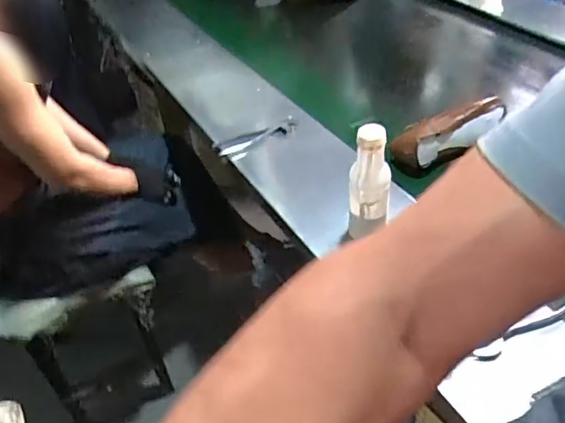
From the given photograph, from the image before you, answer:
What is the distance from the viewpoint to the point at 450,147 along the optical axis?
3.537 feet

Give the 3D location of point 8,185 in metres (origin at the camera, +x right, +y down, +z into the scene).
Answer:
(-0.490, -0.046, 0.953)

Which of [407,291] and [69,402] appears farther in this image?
[69,402]

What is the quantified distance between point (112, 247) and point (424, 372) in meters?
1.015

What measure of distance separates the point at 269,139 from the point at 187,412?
3.059 ft

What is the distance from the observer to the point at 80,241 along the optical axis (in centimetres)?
109.4

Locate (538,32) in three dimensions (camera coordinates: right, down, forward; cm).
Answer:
(105.9, -74.1, 220.3)

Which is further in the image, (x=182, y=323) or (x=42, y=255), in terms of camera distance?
(x=182, y=323)

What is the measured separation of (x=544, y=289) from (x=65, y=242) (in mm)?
1019

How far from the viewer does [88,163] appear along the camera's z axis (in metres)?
1.030

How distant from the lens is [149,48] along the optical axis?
161.9 centimetres

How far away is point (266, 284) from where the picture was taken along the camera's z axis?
5.133ft

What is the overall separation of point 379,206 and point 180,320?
2.783ft

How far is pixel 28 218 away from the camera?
102.8 centimetres

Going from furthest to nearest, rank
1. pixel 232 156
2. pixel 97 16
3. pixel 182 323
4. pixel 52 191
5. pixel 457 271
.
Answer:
pixel 97 16 → pixel 182 323 → pixel 232 156 → pixel 52 191 → pixel 457 271

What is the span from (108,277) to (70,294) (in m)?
0.087

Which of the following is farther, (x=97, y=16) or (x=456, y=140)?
(x=97, y=16)

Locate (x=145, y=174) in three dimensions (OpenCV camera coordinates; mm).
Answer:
(-325, -89, 1267)

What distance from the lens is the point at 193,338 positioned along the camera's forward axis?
153.6 centimetres

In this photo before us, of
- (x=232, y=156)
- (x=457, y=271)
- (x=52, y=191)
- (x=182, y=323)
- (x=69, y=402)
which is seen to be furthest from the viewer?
(x=182, y=323)

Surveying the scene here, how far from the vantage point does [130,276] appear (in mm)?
1141

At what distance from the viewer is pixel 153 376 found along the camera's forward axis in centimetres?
145.5

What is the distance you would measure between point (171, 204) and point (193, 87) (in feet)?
1.868
